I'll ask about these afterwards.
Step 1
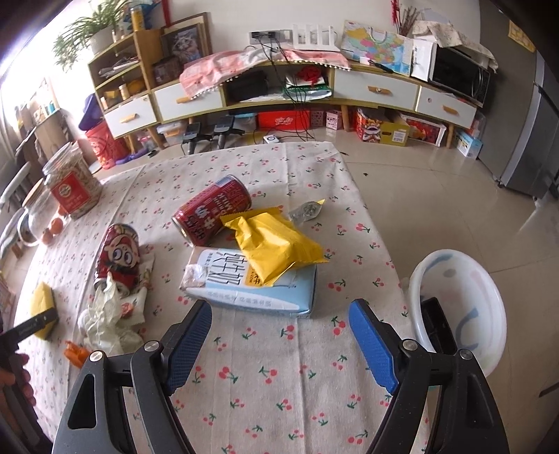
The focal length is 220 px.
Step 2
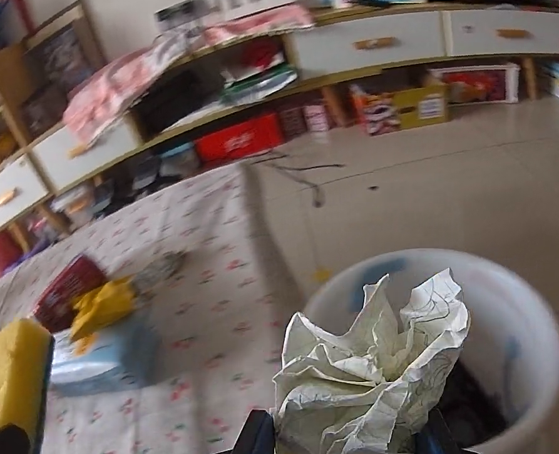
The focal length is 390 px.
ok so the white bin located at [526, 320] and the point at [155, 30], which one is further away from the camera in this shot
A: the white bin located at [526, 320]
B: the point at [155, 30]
B: the point at [155, 30]
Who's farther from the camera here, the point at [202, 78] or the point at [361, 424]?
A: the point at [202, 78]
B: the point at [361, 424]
A: the point at [202, 78]
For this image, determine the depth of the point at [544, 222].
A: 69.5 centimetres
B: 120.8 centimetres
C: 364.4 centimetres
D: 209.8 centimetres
A: 69.5 centimetres
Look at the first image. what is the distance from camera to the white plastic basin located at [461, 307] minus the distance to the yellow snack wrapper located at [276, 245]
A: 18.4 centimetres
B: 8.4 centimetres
B: 8.4 centimetres
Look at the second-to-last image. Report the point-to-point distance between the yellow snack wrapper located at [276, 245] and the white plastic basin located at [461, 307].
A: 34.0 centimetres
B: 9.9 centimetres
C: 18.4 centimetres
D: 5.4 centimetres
A: 34.0 centimetres
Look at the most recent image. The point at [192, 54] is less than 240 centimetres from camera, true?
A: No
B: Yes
B: Yes
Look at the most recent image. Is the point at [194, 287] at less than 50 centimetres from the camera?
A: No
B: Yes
B: Yes
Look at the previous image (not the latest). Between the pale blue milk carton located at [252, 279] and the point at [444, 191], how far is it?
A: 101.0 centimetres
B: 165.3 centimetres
A: 101.0 centimetres
